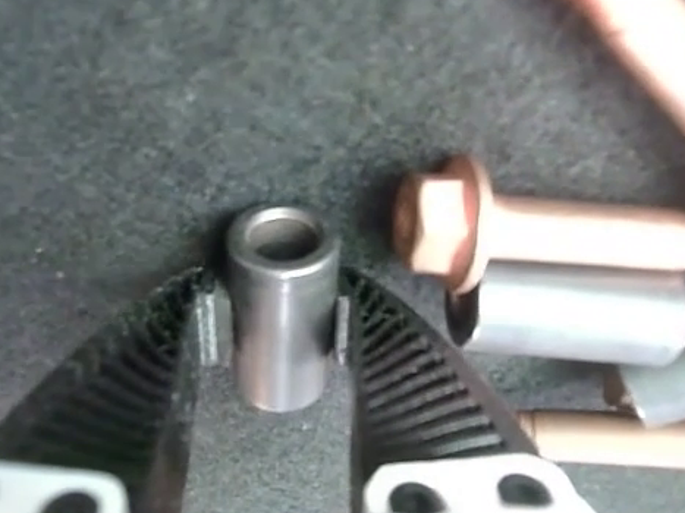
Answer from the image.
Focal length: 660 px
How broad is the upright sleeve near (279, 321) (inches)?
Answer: Around 0.8 in.
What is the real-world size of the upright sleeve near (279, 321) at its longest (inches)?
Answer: Around 1.5 in.
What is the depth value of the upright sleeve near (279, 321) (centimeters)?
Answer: Around 11.2 cm.
